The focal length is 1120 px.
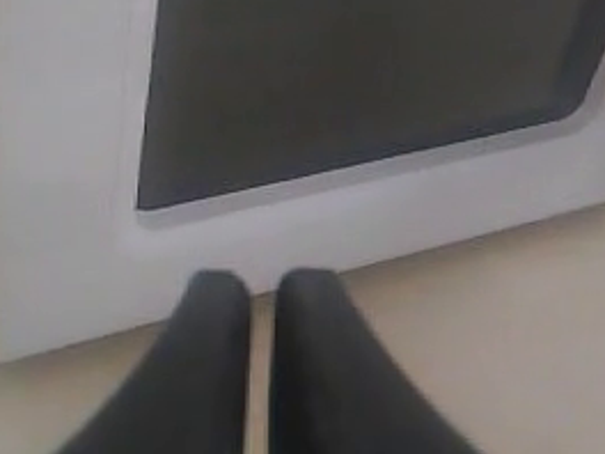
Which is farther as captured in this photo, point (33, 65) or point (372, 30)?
point (372, 30)

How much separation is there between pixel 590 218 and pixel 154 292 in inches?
9.71

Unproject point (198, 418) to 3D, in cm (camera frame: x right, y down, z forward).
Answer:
(-0.8, 1.4, 8.6)

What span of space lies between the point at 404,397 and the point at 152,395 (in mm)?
20

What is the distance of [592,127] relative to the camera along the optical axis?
1.723 ft

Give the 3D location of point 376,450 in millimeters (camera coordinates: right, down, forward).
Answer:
(5, 16, 83)

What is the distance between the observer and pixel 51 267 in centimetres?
43.1

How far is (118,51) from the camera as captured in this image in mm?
371

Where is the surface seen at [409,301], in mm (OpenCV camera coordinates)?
(49, 34, 530)

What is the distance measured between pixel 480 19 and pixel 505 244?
0.513 ft

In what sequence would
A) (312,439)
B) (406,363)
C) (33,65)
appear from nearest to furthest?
(312,439)
(33,65)
(406,363)

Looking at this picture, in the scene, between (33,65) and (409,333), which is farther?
(409,333)

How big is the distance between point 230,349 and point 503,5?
1.208 feet

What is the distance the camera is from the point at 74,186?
40.8cm

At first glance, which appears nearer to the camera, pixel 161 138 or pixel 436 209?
pixel 161 138

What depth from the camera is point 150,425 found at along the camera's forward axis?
8.5 centimetres

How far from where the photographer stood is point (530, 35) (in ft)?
1.522

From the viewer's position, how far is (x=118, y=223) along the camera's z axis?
1.409 feet

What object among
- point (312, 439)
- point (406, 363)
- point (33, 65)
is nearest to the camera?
point (312, 439)

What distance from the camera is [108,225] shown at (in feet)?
1.406

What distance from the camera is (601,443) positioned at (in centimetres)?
49.0

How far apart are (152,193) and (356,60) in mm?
93

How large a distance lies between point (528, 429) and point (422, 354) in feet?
0.176
